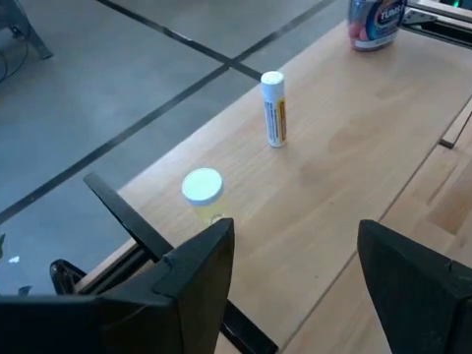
Which is safer from a crop that removes the bottom part of the photo, the white cap seen at (203, 185) or the small white bottle seen at (272, 79)?
=> The small white bottle
With a gradient filter shading the upper part of the frame, which of the small white bottle seen at (272, 79) or the white cap seen at (203, 185) receives heavier shading?
=> The small white bottle
